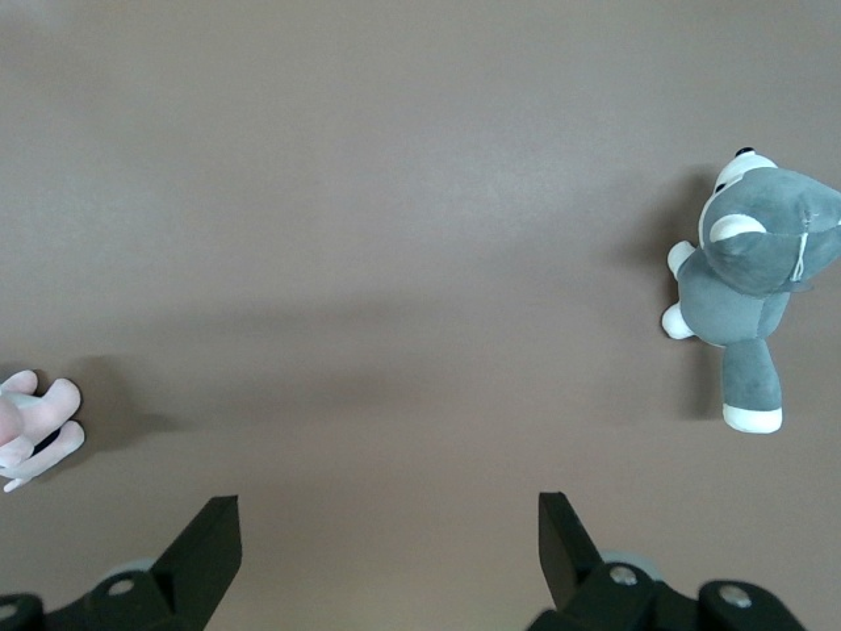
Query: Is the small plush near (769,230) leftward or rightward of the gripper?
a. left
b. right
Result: b
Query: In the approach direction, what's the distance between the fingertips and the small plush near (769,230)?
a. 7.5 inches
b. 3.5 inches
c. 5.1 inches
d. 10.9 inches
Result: d
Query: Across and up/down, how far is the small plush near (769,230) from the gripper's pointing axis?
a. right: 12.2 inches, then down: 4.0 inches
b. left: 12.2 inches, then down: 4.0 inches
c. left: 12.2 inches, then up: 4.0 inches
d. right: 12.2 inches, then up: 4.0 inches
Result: d
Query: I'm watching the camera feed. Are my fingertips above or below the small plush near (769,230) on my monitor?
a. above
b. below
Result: b
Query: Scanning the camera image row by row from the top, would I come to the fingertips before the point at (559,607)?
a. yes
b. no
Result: a
